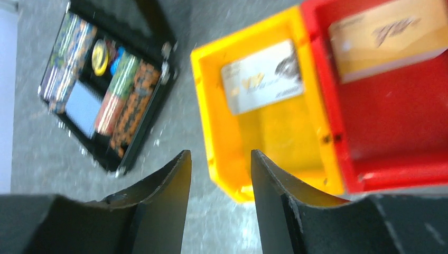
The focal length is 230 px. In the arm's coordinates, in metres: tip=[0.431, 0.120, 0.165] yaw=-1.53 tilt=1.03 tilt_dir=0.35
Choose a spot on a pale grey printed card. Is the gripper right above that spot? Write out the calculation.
Pale grey printed card: at (261, 76)
Where the gripper would land: (276, 149)
Offset right in the image ≈ -0.007 m
Offset up in the image ≈ 0.082 m
Image right, in the arm's axes = (cos(yaw), sin(yaw)) = (cos(-1.53), sin(-1.53)) = (0.041, -0.999)
Image up, in the arm's axes = (-sin(yaw), cos(yaw)) = (0.999, 0.041)
Move = offset right · image right + offset up · image up = -0.007 · (0.041, -0.999) + 0.082 · (0.999, 0.041) = (0.082, 0.010) m
New position = tip + move = (0.431, 0.120) + (0.082, 0.010) = (0.513, 0.130) m
Distance to move = √(0.082² + 0.010²) = 0.083 m
Lined up (within 0.02 m)? 0.083 ≥ 0.02, so no
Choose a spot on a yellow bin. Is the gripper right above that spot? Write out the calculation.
Yellow bin: at (274, 132)
Where the gripper would land: (276, 149)
Offset right in the image ≈ -0.001 m
Offset up in the image ≈ 0.021 m
Image right, in the arm's axes = (cos(yaw), sin(yaw)) = (cos(-1.53), sin(-1.53)) = (0.041, -0.999)
Image up, in the arm's axes = (-sin(yaw), cos(yaw)) = (0.999, 0.041)
Move = offset right · image right + offset up · image up = -0.001 · (0.041, -0.999) + 0.021 · (0.999, 0.041) = (0.021, 0.002) m
New position = tip + move = (0.431, 0.120) + (0.021, 0.002) = (0.452, 0.122) m
Distance to move = √(0.021² + 0.002²) = 0.021 m
Lined up (within 0.02 m)? 0.021 ≥ 0.02, so no
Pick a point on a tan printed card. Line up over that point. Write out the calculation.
Tan printed card: at (388, 34)
Where the gripper would land: (276, 149)
Offset right in the image ≈ 0.113 m
Offset up in the image ≈ 0.105 m
Image right, in the arm's axes = (cos(yaw), sin(yaw)) = (cos(-1.53), sin(-1.53)) = (0.041, -0.999)
Image up, in the arm's axes = (-sin(yaw), cos(yaw)) = (0.999, 0.041)
Move = offset right · image right + offset up · image up = 0.113 · (0.041, -0.999) + 0.105 · (0.999, 0.041) = (0.110, -0.109) m
New position = tip + move = (0.431, 0.120) + (0.110, -0.109) = (0.541, 0.011) m
Distance to move = √(0.110² + (-0.109)²) = 0.155 m
Lined up to begin with (within 0.02 m)? 0.155 ≥ 0.02, so no
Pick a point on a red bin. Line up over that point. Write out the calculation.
Red bin: at (402, 121)
Where the gripper would land: (276, 149)
Offset right in the image ≈ 0.128 m
Offset up in the image ≈ 0.029 m
Image right, in the arm's axes = (cos(yaw), sin(yaw)) = (cos(-1.53), sin(-1.53)) = (0.041, -0.999)
Image up, in the arm's axes = (-sin(yaw), cos(yaw)) = (0.999, 0.041)
Move = offset right · image right + offset up · image up = 0.128 · (0.041, -0.999) + 0.029 · (0.999, 0.041) = (0.034, -0.127) m
New position = tip + move = (0.431, 0.120) + (0.034, -0.127) = (0.465, -0.007) m
Distance to move = √(0.034² + (-0.127)²) = 0.131 m
Lined up to begin with (within 0.02 m)? 0.131 ≥ 0.02, so no
